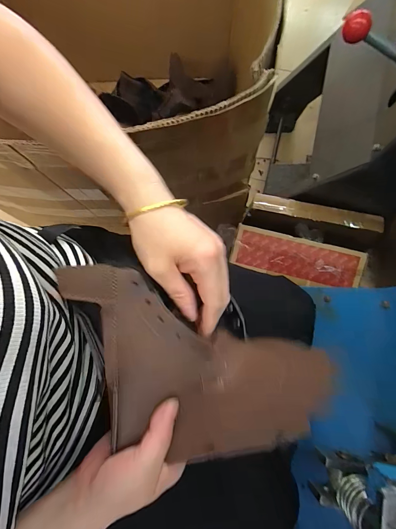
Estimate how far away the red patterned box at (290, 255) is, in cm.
71.4
